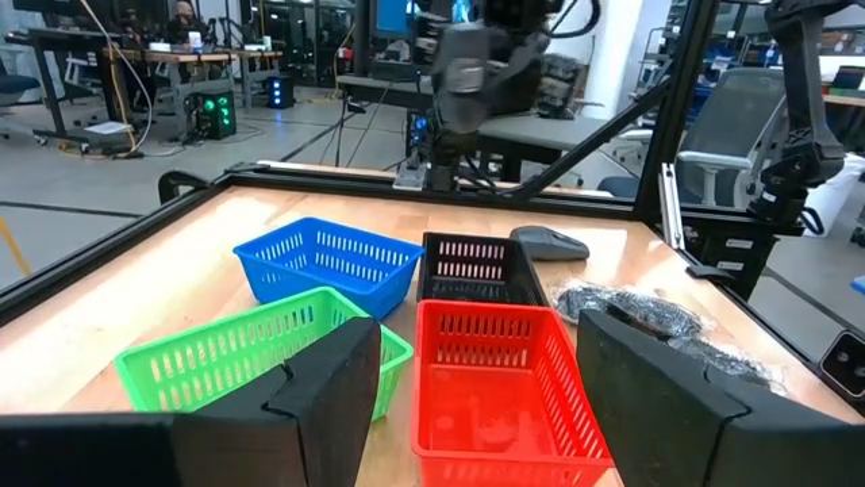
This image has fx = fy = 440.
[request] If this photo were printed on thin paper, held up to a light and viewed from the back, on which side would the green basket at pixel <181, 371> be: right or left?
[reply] right
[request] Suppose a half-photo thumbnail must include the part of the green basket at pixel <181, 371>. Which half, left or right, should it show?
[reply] left
